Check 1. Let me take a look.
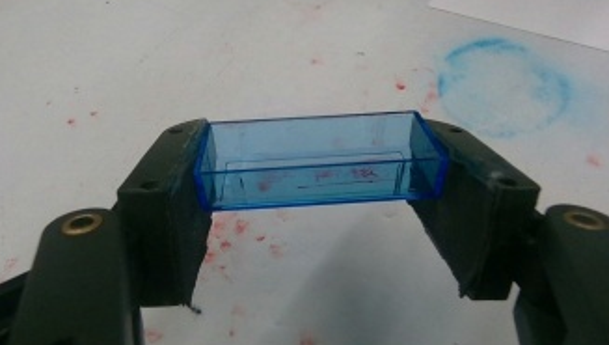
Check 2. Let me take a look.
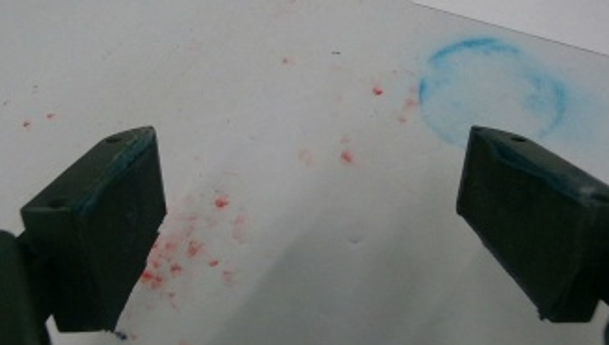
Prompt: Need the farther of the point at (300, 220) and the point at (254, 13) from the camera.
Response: The point at (254, 13)

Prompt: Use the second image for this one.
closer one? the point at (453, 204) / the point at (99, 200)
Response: The point at (99, 200)

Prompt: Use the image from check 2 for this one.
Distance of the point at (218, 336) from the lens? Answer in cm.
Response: 11.7 cm

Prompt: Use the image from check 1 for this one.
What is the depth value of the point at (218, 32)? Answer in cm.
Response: 20.6 cm

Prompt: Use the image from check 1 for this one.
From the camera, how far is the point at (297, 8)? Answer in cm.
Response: 20.4 cm

